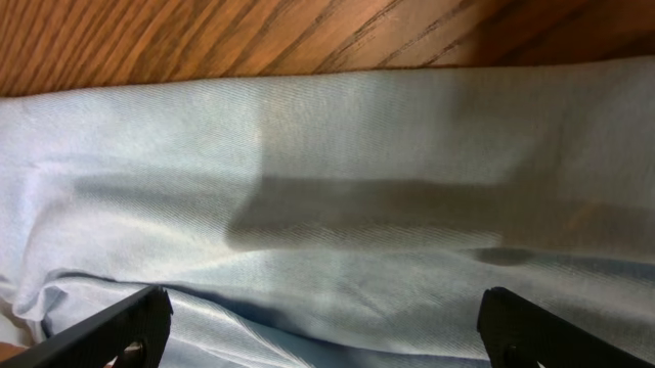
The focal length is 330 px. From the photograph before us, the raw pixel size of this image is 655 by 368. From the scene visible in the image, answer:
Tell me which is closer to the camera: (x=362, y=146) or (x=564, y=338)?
(x=564, y=338)

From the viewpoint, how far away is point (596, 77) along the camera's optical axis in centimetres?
7.9

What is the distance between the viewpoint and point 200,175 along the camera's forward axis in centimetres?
13.9

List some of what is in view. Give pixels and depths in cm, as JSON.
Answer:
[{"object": "shirt cloth", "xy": [357, 153], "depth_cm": 11.0}]

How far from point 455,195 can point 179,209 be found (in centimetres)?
11.7

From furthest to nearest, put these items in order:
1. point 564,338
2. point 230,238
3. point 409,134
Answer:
point 230,238, point 409,134, point 564,338

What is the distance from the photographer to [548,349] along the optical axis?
67 millimetres

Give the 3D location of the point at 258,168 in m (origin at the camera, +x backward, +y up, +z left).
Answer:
(-0.127, 0.006, 0.025)

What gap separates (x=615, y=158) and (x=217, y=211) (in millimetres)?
137

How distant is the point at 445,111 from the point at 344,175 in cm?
3.9

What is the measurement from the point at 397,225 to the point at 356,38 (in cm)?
6.3

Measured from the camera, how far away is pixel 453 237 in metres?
0.111

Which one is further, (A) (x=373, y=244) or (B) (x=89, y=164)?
(B) (x=89, y=164)

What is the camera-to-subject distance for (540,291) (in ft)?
0.359

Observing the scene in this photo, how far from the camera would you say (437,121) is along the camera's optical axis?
9.6 centimetres

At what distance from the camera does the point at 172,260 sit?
0.167 meters

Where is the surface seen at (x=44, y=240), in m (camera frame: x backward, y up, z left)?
(-0.205, -0.036, 0.175)

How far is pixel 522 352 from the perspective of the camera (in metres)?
0.077
